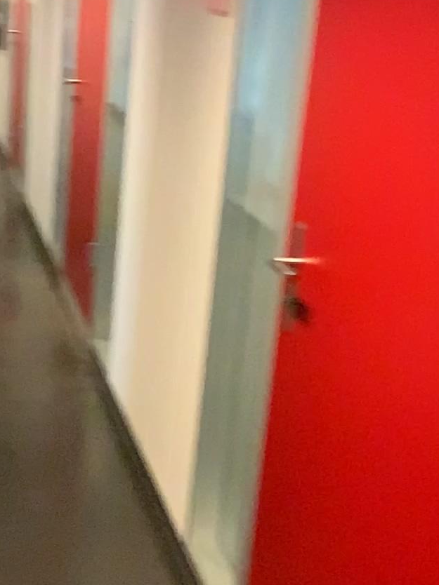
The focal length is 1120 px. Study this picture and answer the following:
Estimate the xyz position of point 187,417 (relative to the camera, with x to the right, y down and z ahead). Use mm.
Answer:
(-94, 370, 3331)

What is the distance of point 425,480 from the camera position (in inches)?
66.9

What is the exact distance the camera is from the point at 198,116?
3.11 meters

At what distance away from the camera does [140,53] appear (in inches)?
133

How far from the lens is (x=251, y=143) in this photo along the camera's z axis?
2589 mm

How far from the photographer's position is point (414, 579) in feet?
5.66

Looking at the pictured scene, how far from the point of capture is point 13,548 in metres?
3.10

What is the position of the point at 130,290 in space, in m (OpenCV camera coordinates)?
(-0.27, -0.01, 3.41)

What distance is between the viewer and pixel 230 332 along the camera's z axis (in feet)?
8.87

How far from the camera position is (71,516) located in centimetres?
331

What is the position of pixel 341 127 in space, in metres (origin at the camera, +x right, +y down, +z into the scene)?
(0.20, -0.28, 1.88)

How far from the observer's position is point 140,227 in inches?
132
